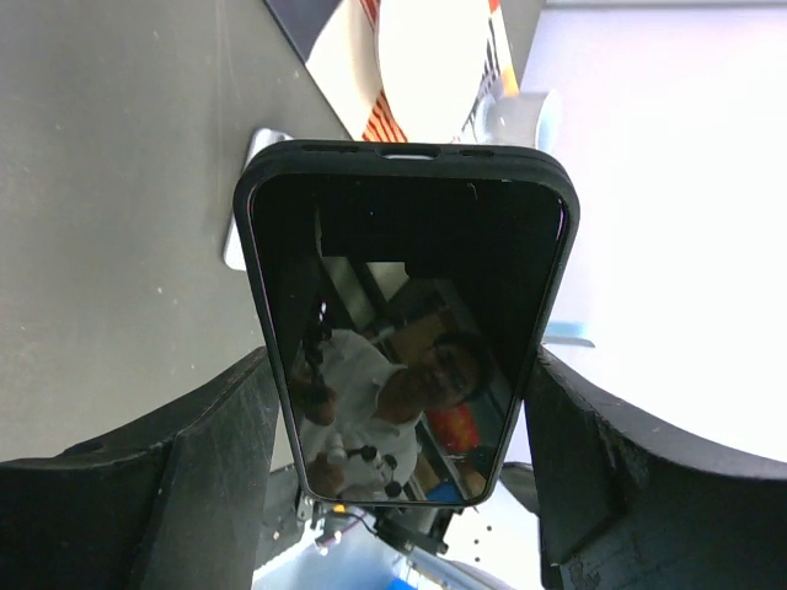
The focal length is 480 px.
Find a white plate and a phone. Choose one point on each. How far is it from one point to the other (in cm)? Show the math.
White plate: pixel (431, 39), depth ≈ 48.9 cm
Phone: pixel (406, 264), depth ≈ 11.4 cm
Difference in the image plane ≈ 25.7 cm
Depth difference = 48.9 − 11.4 = 37.5 cm
Straight-line distance = √(difference in the image plane² + depth difference²) = √(25.7² + 37.5²) = 45.5 cm
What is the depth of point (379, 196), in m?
0.102
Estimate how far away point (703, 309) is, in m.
0.697
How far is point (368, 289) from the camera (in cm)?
11.9
